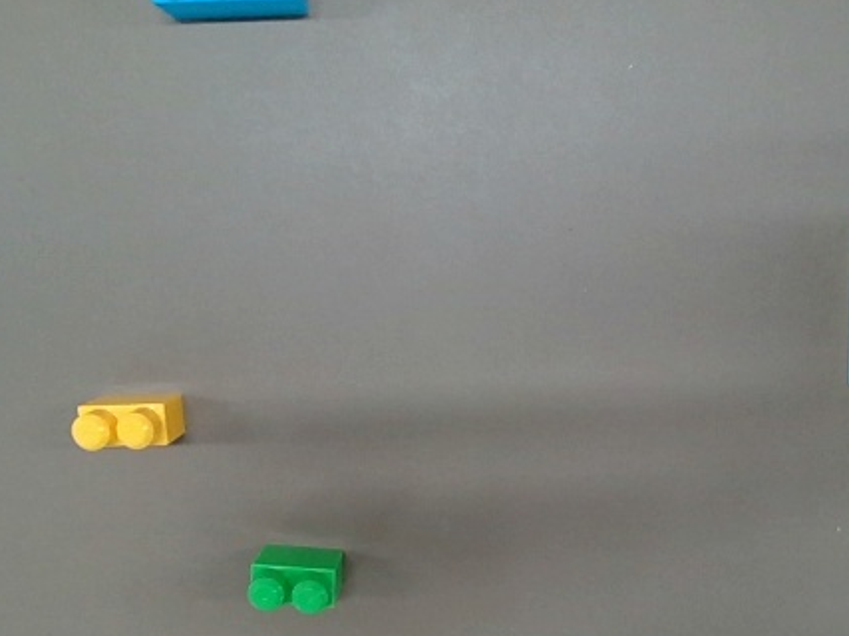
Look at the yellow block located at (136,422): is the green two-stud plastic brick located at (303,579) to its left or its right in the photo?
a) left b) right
b

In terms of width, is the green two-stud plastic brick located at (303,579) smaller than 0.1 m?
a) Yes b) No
a

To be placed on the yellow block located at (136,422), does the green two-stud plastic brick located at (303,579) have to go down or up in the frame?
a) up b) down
a

